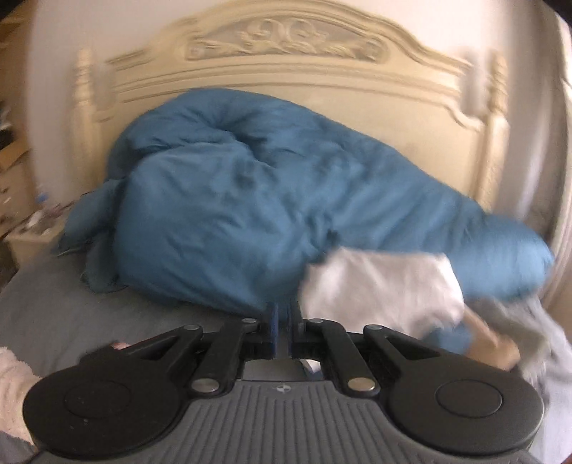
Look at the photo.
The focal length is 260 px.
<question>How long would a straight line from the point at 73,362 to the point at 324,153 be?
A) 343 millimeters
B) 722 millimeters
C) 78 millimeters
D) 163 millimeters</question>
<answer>B</answer>
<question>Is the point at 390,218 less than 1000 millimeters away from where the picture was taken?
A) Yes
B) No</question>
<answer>A</answer>
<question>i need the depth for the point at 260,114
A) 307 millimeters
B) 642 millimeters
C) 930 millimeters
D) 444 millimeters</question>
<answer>B</answer>
